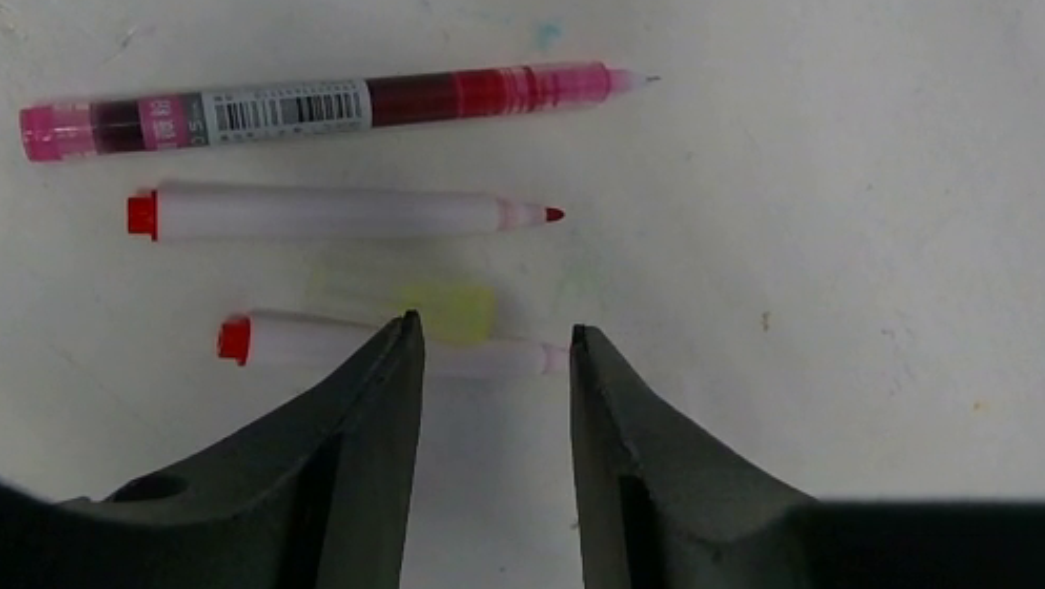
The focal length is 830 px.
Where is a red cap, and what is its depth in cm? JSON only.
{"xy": [234, 335], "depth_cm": 16.7}
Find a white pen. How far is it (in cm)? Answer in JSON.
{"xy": [175, 213], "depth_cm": 15.5}
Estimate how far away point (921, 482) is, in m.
0.281
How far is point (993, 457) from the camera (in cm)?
29.4
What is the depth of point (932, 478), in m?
0.283
